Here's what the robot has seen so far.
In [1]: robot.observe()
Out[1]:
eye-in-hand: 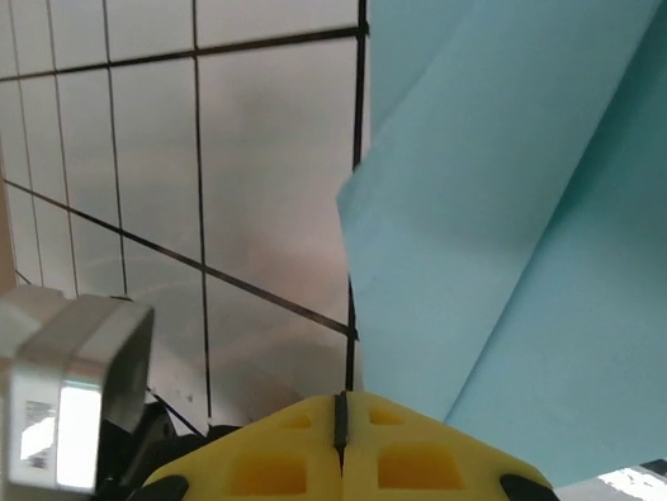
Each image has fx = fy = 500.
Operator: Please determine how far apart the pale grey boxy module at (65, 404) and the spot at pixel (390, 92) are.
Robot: Just about 0.125 meters.
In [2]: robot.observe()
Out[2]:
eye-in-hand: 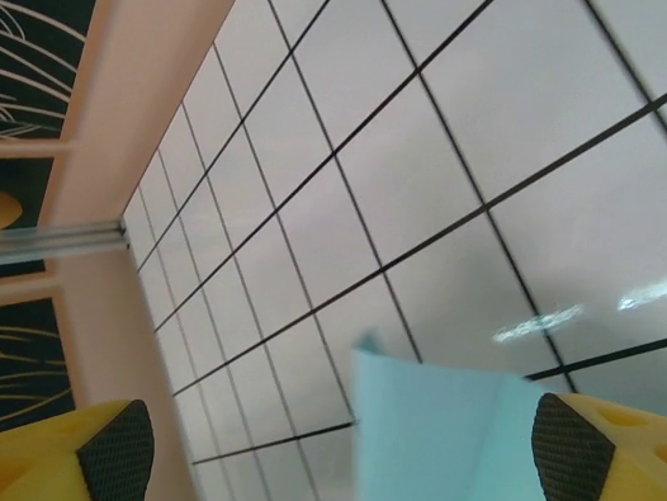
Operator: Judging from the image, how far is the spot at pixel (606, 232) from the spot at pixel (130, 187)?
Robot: roughly 0.675 meters
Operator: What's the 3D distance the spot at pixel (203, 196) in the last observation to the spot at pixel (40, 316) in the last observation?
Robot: About 0.412 meters apart.
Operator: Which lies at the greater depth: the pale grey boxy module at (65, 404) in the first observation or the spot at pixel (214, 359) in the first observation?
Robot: The spot at pixel (214, 359) in the first observation is farther.
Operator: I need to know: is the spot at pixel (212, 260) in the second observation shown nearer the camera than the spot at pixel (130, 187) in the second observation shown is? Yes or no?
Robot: yes
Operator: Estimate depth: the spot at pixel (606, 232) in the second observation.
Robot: The camera is 0.248 meters from the spot at pixel (606, 232) in the second observation.
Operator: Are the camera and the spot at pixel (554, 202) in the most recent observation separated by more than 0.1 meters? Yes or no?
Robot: yes
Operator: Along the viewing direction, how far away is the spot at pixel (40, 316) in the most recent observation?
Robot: Maybe 0.786 meters.
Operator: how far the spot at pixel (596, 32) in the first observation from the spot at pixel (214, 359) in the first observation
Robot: That's roughly 0.214 meters.
